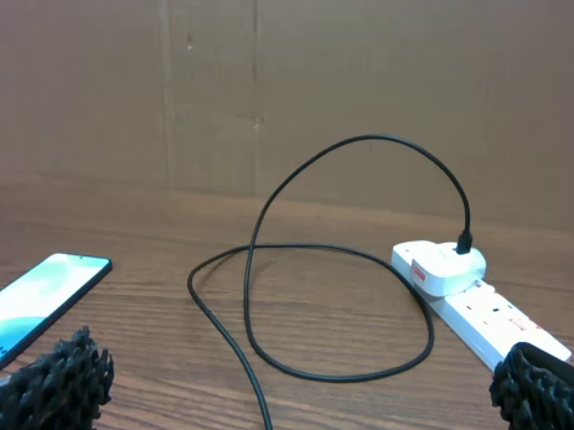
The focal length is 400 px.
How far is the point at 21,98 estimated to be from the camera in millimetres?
683

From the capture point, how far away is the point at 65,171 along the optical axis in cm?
72.4

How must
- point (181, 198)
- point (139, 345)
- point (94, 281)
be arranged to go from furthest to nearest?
1. point (181, 198)
2. point (94, 281)
3. point (139, 345)

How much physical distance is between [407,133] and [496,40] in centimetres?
16.1

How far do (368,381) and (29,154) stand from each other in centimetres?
69.8

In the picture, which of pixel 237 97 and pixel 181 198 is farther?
pixel 181 198

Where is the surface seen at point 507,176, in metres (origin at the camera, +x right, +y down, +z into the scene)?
(0.320, -0.056, 0.560)

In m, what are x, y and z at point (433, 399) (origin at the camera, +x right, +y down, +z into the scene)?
(0.114, 0.143, 0.304)

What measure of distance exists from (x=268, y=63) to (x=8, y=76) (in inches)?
17.16

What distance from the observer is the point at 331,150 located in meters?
0.550

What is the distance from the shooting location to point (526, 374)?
0.084 meters

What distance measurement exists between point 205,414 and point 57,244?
1.085 feet

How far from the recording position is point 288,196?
0.648 meters

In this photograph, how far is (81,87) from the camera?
652mm

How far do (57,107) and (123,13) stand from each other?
19.9 cm

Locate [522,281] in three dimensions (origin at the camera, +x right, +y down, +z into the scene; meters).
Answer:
(0.272, 0.077, 0.445)

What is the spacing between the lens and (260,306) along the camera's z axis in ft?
1.331

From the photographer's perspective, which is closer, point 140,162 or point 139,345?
point 139,345

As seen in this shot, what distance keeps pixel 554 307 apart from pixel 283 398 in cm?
30.2

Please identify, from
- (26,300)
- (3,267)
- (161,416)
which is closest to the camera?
(161,416)

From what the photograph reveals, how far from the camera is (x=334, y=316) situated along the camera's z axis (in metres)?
0.392

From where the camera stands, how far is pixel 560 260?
1.602ft

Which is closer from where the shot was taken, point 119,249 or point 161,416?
point 161,416
